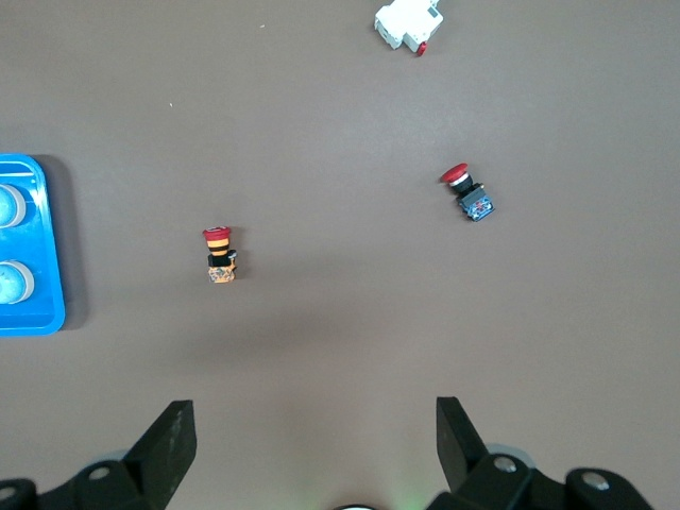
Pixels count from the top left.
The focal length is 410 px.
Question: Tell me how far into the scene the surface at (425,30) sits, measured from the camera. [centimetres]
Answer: About 51.7 centimetres from the camera.

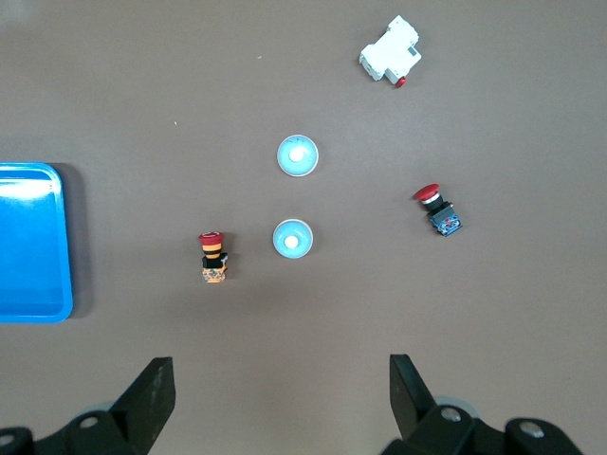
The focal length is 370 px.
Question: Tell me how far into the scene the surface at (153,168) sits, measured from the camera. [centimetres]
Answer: About 59.0 centimetres from the camera.

